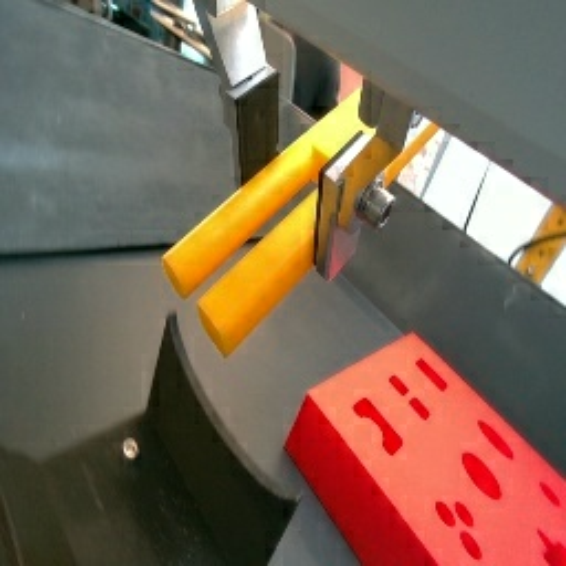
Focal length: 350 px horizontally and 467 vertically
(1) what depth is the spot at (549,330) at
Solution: Roughly 45 cm from the viewpoint.
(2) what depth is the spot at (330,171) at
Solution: Roughly 11 cm from the viewpoint.
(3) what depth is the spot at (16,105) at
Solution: Roughly 32 cm from the viewpoint.
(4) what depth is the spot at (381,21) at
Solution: Roughly 6 cm from the viewpoint.
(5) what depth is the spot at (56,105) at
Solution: Roughly 35 cm from the viewpoint.
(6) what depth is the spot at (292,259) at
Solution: Roughly 12 cm from the viewpoint.
